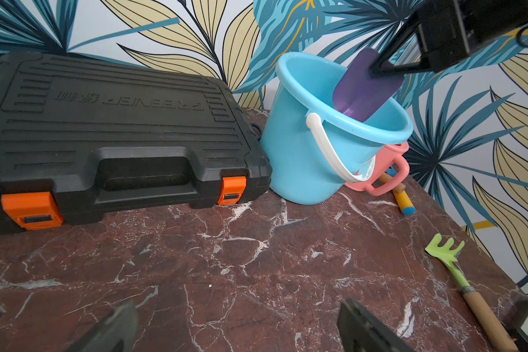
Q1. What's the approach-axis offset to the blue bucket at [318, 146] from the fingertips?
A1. 195 mm

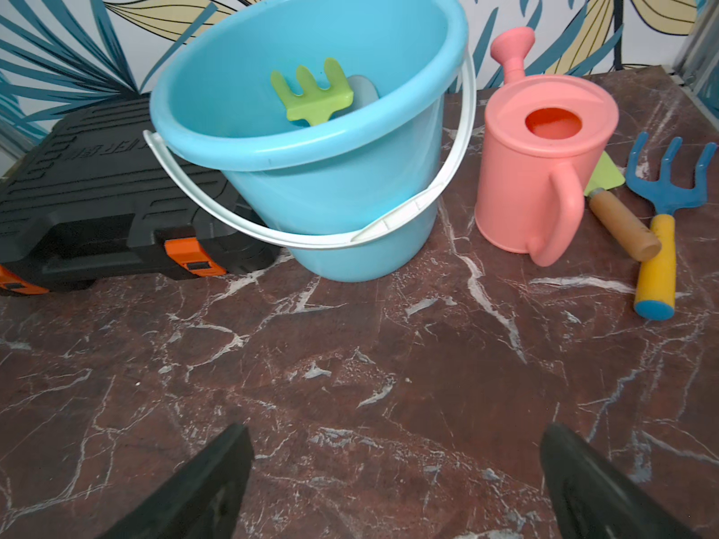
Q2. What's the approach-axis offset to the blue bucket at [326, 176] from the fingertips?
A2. 123 mm

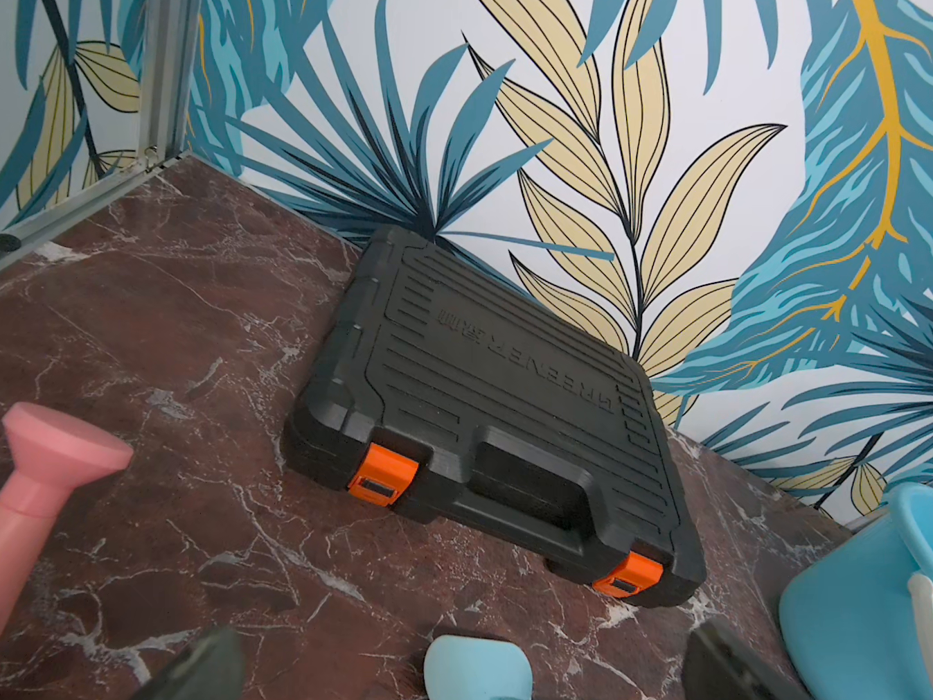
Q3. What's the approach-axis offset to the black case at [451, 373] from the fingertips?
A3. 282 mm

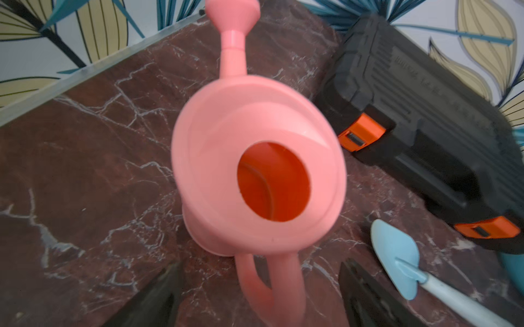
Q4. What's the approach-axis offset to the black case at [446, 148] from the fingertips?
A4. 171 mm

